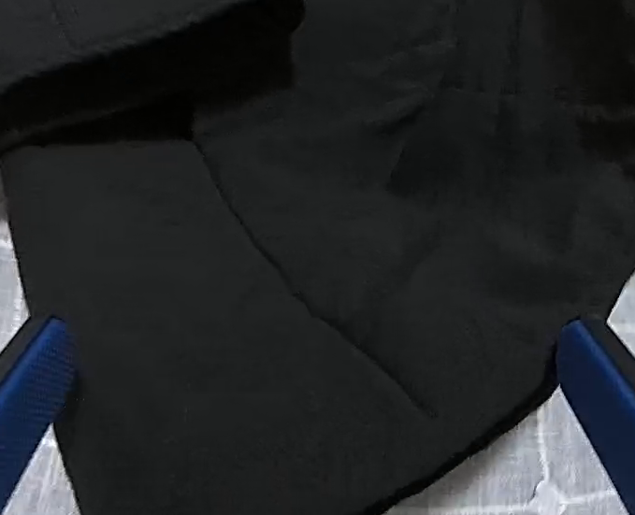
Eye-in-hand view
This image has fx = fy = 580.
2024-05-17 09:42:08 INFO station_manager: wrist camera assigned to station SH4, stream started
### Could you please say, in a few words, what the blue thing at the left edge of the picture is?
A blue gripper finger

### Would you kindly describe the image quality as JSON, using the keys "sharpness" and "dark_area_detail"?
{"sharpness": "somewhat soft", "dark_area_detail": "low"}

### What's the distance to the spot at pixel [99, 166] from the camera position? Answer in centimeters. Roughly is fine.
19

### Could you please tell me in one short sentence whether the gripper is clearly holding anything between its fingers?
The gripper's fingers are wide apart and don't appear to be gripping anything.

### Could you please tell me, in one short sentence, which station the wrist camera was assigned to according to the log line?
The wrist camera was assigned to station SH4.

